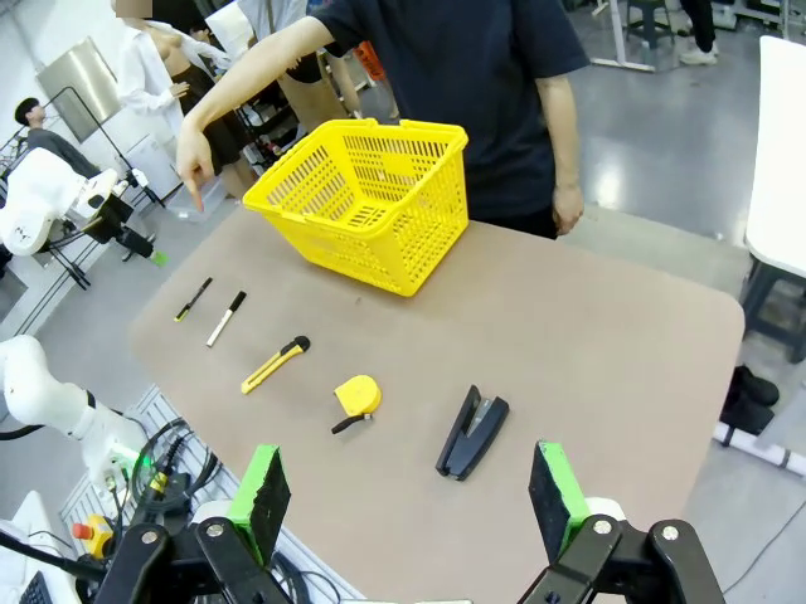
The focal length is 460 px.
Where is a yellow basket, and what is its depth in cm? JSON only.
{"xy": [368, 198], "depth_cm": 94.2}
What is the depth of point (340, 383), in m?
0.691
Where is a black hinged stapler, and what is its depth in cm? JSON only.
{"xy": [480, 420], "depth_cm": 56.0}
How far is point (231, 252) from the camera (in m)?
1.045
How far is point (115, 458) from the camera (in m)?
0.855
